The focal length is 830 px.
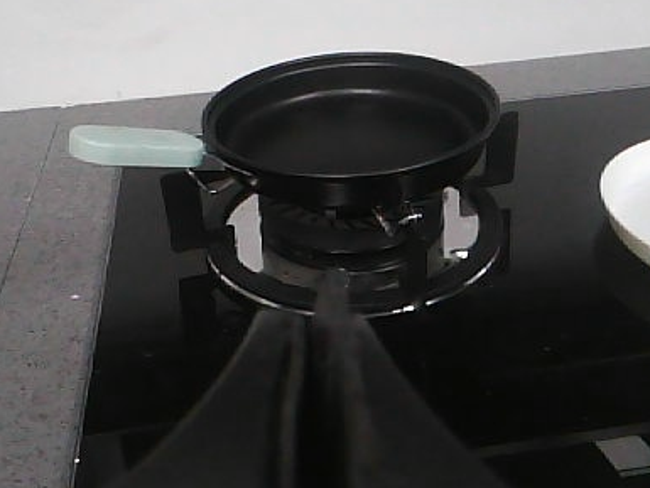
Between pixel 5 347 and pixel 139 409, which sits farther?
pixel 5 347

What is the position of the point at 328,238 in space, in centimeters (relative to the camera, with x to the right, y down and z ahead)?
(0.2, -0.3, 45.0)

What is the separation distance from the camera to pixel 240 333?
17.07 inches

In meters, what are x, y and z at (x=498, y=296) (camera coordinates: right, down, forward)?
(0.094, 0.028, 0.451)

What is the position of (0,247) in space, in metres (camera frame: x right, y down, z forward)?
(-0.205, 0.002, 0.527)

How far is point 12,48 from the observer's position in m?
0.686

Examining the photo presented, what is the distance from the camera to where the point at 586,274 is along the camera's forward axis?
1.522ft

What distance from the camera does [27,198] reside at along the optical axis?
0.580m

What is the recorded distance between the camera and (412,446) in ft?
0.270

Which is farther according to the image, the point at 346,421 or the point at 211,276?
the point at 211,276

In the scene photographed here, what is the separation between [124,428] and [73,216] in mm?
214

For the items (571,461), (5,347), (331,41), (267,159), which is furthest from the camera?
(331,41)

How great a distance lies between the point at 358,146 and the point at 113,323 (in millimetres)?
172

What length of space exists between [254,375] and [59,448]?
0.308 m

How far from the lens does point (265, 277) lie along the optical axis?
0.454 meters

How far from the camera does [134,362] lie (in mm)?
420

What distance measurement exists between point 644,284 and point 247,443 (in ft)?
1.353

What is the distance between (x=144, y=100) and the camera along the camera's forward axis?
2.377ft

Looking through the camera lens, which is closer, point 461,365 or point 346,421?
point 346,421

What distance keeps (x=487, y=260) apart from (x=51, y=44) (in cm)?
43.0

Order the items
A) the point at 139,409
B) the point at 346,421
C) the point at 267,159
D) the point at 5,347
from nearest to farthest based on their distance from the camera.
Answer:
the point at 346,421, the point at 139,409, the point at 5,347, the point at 267,159

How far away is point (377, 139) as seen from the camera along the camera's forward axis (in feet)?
1.623

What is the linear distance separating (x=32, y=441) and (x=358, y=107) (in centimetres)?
27.3
